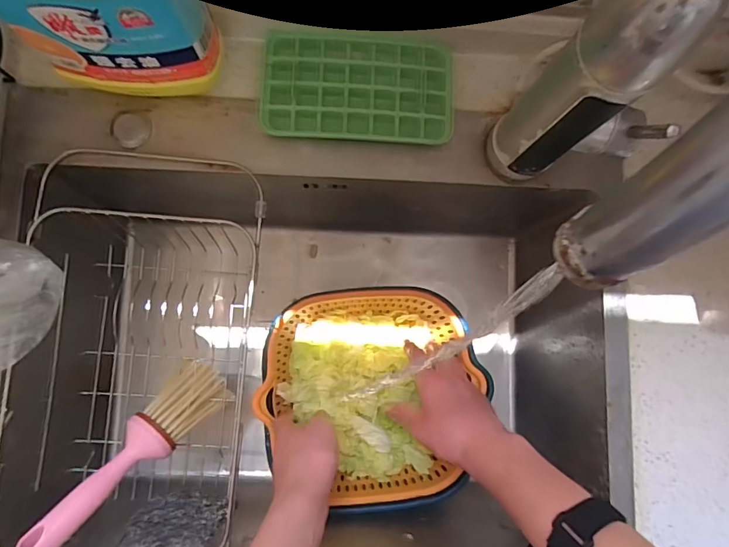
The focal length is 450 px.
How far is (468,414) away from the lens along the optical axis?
1.408 ft

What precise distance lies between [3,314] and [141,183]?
0.265 metres

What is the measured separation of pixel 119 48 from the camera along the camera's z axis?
33.7 cm

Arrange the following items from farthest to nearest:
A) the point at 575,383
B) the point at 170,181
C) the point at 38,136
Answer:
the point at 170,181 → the point at 575,383 → the point at 38,136

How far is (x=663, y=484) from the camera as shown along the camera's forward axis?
426mm

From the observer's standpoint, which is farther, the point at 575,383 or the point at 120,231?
the point at 120,231

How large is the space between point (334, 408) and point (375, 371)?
66 millimetres

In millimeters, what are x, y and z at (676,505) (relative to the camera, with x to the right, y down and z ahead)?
(293, 218, 424)

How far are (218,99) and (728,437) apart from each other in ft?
1.929

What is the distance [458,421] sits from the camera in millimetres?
428

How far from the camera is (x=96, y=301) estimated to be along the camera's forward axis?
0.468m

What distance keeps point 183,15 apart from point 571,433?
0.525 m

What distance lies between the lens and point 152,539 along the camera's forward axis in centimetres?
38.6

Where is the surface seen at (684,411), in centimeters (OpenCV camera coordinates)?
(30.7, 13.2, 43.2)

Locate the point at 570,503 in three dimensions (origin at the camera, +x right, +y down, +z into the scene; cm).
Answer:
(15.3, 17.1, 33.6)

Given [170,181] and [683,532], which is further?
[170,181]

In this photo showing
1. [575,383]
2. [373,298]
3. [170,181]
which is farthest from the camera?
[170,181]

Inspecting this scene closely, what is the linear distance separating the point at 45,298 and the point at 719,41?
2.140ft

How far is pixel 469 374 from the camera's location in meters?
0.525

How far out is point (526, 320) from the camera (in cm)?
59.8

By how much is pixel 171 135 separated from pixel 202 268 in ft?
0.944

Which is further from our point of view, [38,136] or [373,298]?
[373,298]

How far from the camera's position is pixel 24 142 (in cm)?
41.4
